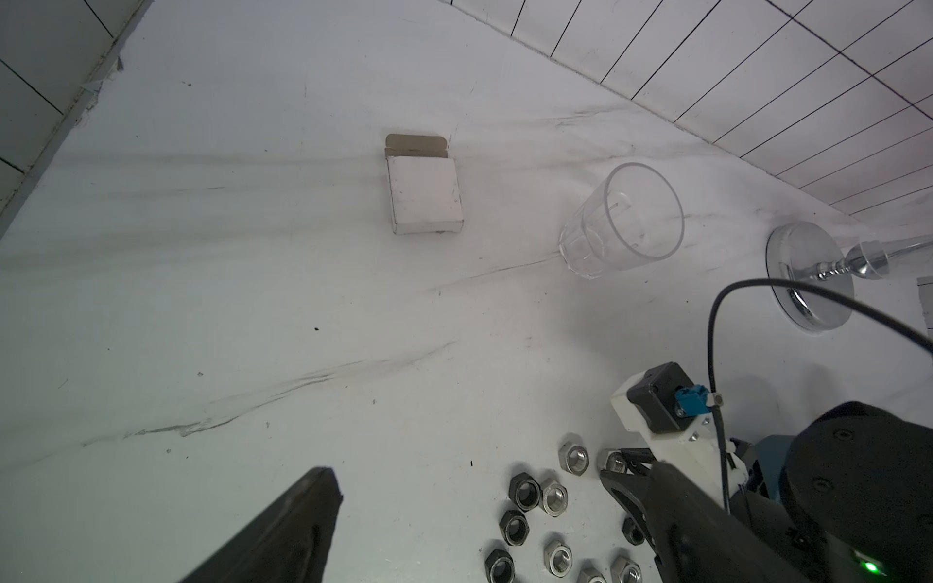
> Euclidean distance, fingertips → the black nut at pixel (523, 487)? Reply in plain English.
Distance from the fingertips to the black nut at pixel (523, 487): 21.5cm.
